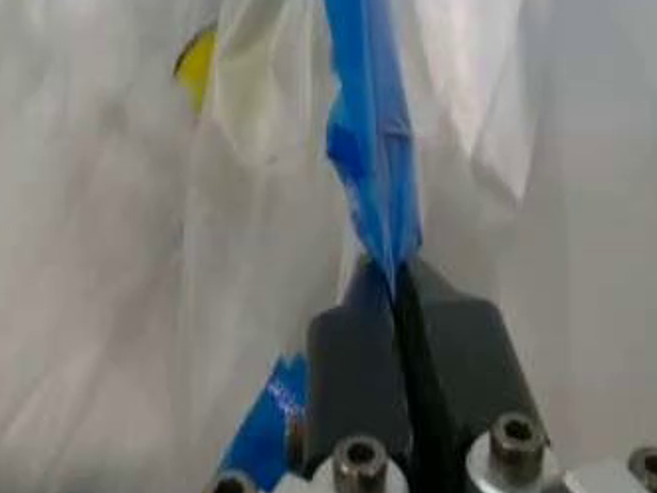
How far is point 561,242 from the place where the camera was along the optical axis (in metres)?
0.39

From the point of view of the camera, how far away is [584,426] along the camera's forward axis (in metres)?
0.41

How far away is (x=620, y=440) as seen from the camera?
41.0 centimetres

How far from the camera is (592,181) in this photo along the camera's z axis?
377 mm

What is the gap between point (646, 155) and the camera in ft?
1.20

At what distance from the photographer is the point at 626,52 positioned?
35.5 cm

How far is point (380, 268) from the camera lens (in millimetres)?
127
